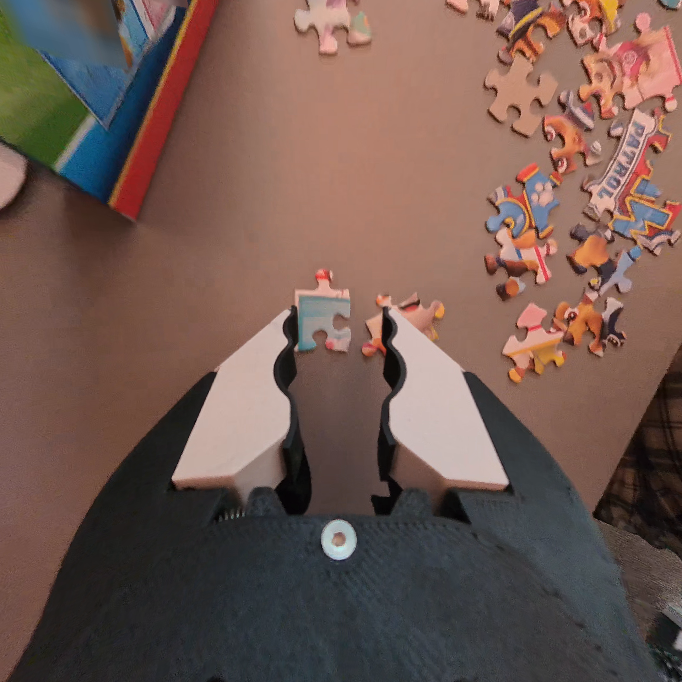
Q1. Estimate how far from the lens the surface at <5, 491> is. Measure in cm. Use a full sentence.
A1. In this image, the depth of the surface at <5, 491> is roughly 16.2 cm.

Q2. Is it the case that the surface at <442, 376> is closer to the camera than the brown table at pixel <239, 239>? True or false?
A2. True.

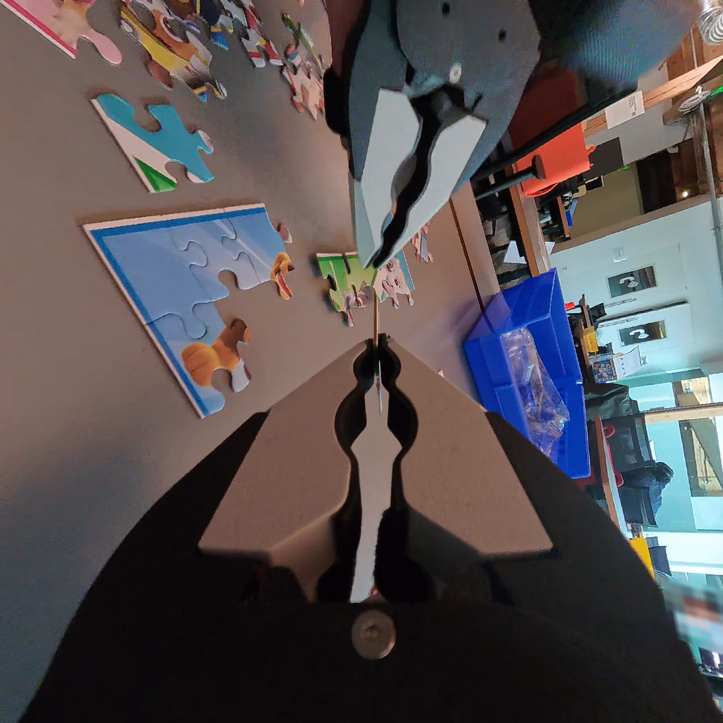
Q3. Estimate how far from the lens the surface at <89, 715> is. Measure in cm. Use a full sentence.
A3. In this image, the depth of the surface at <89, 715> is roughly 4.2 cm.

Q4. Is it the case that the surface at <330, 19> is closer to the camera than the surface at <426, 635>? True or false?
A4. False.

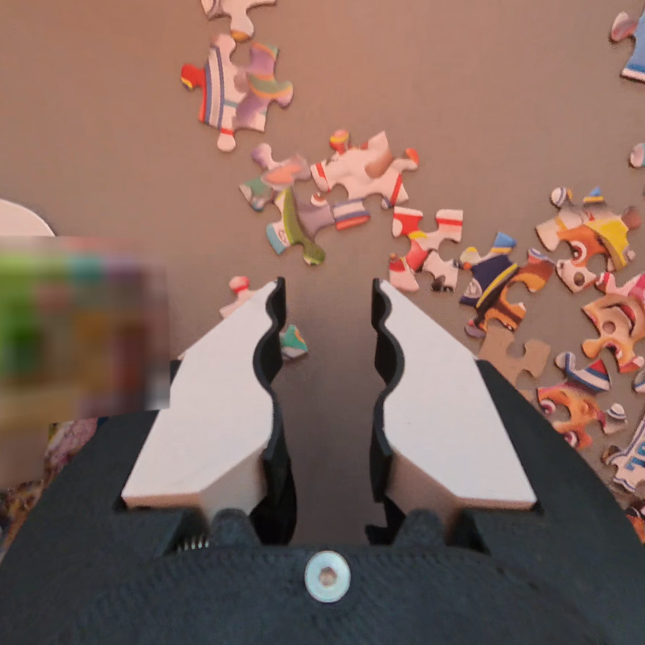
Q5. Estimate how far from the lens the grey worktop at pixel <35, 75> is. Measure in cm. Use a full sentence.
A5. In this image, the depth of the grey worktop at pixel <35, 75> is roughly 18.0 cm.

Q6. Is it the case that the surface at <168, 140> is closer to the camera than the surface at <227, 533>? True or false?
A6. False.

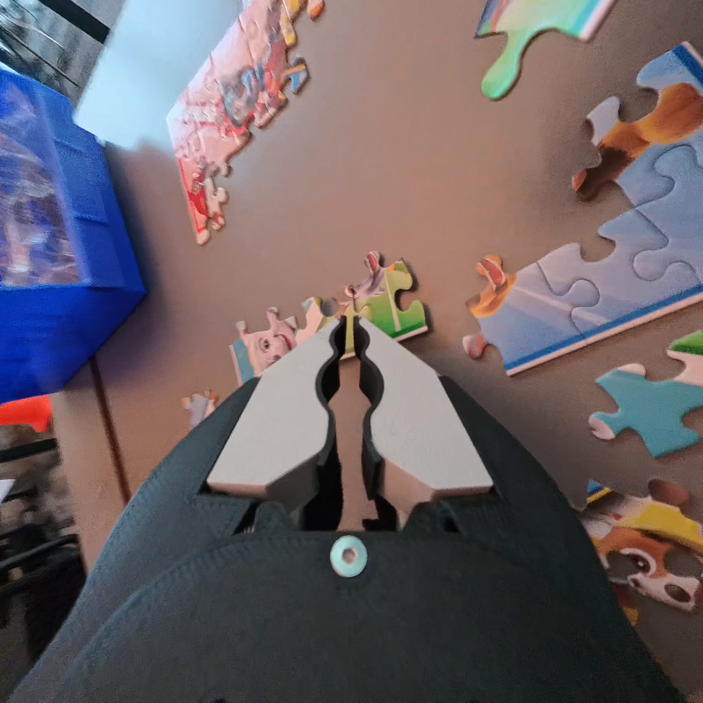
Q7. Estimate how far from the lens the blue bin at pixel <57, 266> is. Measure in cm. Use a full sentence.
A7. In this image, the depth of the blue bin at pixel <57, 266> is roughly 24.9 cm.

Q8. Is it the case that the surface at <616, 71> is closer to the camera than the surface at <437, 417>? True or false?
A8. False.

